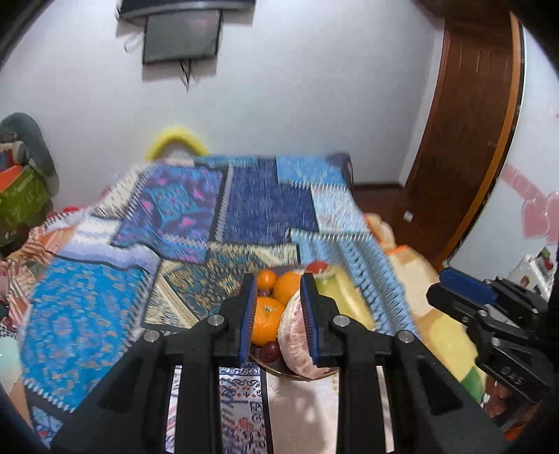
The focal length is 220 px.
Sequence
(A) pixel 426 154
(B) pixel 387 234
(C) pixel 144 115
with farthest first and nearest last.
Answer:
(A) pixel 426 154 > (C) pixel 144 115 > (B) pixel 387 234

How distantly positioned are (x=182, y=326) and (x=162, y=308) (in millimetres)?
41

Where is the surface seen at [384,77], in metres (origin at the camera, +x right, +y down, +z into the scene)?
(0.797, -1.132, 1.206)

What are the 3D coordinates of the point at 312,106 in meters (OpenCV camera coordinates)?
(0.206, -0.764, 1.221)

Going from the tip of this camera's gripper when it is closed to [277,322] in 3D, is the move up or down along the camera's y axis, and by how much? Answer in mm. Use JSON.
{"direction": "down", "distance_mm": 74}

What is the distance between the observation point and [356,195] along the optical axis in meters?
1.806

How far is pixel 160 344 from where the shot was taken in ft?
0.202

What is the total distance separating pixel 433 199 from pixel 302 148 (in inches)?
52.37

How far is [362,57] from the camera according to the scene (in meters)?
1.066

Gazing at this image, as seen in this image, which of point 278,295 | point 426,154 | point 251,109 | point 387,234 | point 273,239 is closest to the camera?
point 278,295

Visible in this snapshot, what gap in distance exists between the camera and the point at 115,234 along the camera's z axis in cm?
30.5

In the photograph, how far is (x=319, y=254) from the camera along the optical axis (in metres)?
0.388

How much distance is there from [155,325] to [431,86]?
2.404m

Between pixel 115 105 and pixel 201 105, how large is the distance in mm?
509

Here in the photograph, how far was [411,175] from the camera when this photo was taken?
1840 mm

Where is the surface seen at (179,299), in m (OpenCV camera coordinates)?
(-0.144, 0.105, 0.269)

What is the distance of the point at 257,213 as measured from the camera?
0.448 metres

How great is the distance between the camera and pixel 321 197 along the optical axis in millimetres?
504

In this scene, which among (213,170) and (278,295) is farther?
(213,170)

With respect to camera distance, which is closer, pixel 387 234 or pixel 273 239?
pixel 273 239

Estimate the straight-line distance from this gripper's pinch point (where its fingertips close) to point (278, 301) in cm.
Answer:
13.2

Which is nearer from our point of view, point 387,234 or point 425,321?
point 425,321

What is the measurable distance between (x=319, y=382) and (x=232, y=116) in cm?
125.4

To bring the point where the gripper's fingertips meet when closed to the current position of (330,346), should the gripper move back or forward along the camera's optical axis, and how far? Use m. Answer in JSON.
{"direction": "back", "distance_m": 0.061}

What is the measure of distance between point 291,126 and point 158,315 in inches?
51.25

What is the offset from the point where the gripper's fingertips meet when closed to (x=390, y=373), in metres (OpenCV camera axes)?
(0.042, 0.020, -0.073)

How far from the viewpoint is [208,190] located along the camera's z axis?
46.2 centimetres
